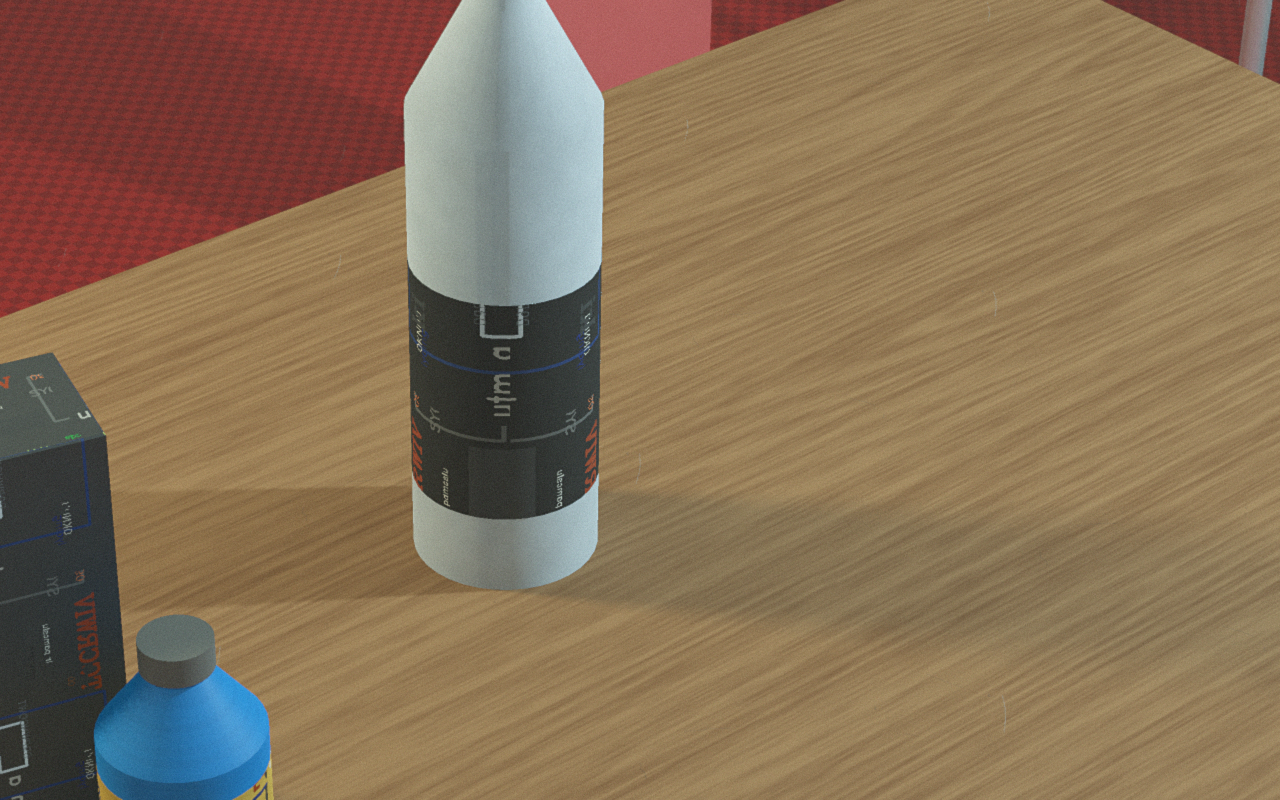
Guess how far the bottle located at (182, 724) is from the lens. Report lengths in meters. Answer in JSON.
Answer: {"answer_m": 1.27}
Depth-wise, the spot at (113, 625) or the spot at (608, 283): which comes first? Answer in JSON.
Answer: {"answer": "spot at (113, 625)"}
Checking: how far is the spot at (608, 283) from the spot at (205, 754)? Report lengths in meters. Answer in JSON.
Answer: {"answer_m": 0.57}
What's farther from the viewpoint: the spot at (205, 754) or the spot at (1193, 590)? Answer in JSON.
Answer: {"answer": "spot at (1193, 590)"}
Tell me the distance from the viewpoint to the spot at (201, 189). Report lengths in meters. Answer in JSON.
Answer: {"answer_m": 3.17}
